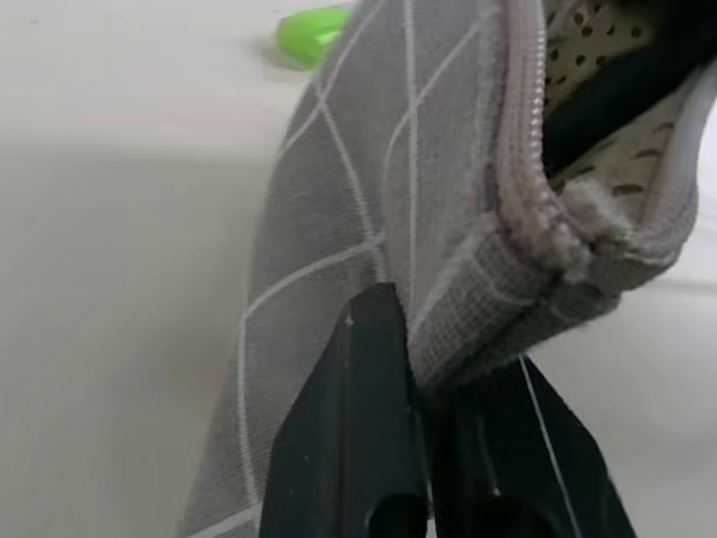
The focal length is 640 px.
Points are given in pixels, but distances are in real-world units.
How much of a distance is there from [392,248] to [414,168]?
13 millimetres

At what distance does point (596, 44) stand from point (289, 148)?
7.7 centimetres

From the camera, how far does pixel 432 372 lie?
6.8 cm

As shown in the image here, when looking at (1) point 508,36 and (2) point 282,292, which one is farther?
(2) point 282,292

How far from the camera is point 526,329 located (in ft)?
0.207

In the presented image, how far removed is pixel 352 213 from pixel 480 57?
0.142 ft

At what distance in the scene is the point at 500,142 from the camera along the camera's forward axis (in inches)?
2.59

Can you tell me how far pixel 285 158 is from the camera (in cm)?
14.3

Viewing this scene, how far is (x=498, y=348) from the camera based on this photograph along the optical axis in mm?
65

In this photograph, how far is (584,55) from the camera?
0.151 meters

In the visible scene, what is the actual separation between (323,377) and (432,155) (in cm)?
3.3

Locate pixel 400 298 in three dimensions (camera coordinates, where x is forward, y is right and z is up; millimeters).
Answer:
(80, 5, -4)

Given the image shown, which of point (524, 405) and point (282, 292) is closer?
point (524, 405)

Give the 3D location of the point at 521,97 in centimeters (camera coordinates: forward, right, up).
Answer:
(6.8, 1.7, 1.8)

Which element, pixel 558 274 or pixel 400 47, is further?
pixel 400 47

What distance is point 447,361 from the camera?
66mm

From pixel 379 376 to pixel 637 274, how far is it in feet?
0.090

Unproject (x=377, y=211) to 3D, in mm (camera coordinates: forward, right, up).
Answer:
(106, 3, 9)

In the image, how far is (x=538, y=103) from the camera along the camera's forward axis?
68 millimetres

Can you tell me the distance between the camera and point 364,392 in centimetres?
6.5
